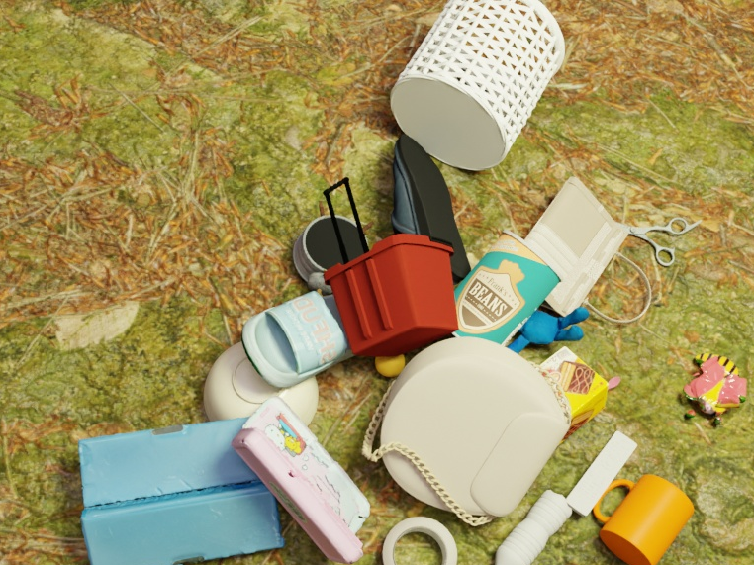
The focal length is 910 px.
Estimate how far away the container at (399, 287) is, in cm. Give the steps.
Edge pixels: (325, 281), (452, 281)
True span ≈ 15.7 cm
Span in the image = 452 − 325 = 127 px
Depth = focal length × true span / span in the image = 910 × 15.7 / 127 = 112.5 cm
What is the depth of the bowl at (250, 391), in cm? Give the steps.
Edge pixels: (204, 384), (318, 384)
True span ≈ 14.7 cm
Span in the image = 318 − 204 = 114 px
Depth = focal length × true span / span in the image = 910 × 14.7 / 114 = 117.3 cm
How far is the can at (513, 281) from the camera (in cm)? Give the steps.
Edge pixels: (529, 248), (456, 335)
True span ≈ 14.6 cm
Span in the image = √((529 − 456)² + (335 − 248)²) = 114 px
Depth = focal length × true span / span in the image = 910 × 14.6 / 114 = 116.5 cm
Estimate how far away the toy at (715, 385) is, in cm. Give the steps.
Edge pixels: (715, 354), (715, 424)
True span ≈ 9.5 cm
Span in the image = 424 − 354 = 70 px
Depth = focal length × true span / span in the image = 910 × 9.5 / 70 = 123.5 cm
